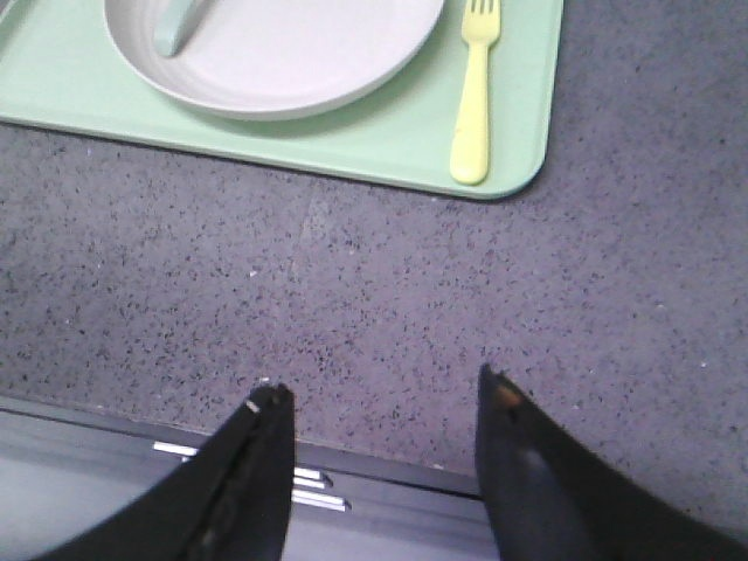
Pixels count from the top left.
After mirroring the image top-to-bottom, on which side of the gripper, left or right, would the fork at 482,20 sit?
right
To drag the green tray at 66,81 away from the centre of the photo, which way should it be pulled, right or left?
left
